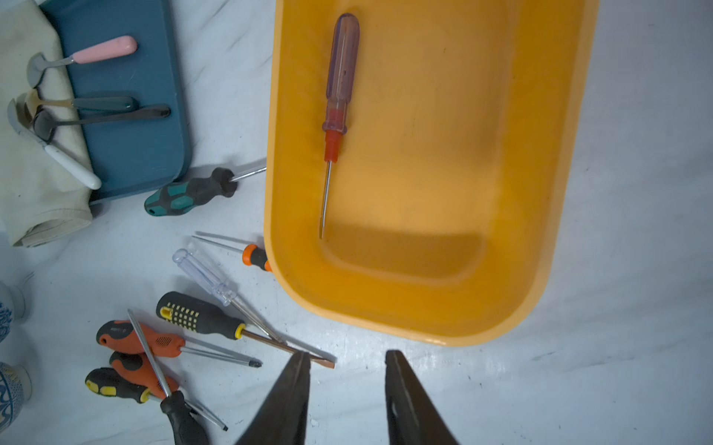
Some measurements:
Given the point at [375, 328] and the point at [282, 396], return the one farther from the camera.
The point at [375, 328]
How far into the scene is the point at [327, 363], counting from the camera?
Approx. 23.0 cm
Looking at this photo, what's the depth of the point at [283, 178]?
Approx. 16.8 cm
